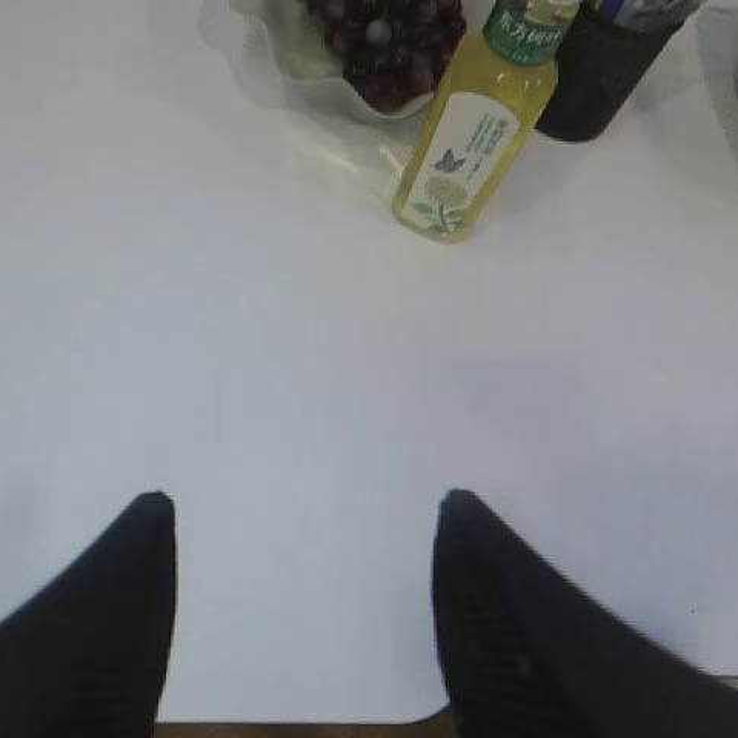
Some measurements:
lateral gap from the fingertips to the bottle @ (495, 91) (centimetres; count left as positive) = -10.7
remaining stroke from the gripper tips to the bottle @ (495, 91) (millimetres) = 338
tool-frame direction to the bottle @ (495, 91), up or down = up
